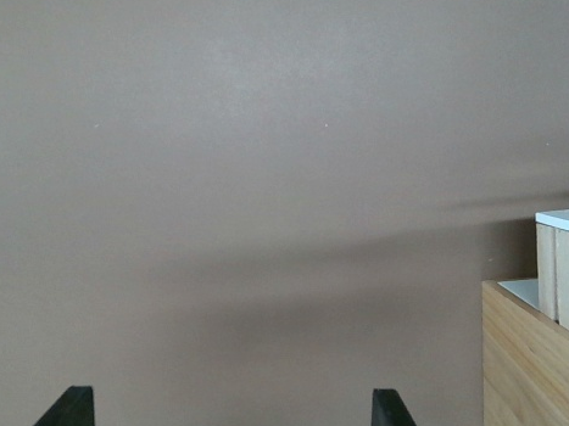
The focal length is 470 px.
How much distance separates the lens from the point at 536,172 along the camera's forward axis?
56.3cm

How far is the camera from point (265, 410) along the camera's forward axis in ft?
1.995

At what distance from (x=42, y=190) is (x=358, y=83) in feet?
1.323

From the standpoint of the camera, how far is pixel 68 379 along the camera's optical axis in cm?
60.4

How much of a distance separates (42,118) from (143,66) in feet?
0.458

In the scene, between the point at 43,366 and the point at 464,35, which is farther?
the point at 43,366

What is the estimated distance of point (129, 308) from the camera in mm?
590

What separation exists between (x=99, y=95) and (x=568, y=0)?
54.2 cm

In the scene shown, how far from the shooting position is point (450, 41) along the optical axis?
54.2 centimetres

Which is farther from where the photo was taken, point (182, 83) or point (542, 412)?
point (182, 83)

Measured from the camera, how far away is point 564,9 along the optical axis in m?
0.536

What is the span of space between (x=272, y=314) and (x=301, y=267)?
71mm

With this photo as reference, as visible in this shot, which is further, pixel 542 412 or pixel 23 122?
pixel 23 122

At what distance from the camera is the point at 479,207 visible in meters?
0.570

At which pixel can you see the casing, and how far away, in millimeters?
[536,393], 458 millimeters

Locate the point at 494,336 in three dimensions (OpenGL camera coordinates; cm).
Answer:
(24.2, -14.3, -55.2)

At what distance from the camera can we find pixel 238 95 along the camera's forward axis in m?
0.551

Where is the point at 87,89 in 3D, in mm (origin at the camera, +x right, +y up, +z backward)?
(-234, 147, -550)
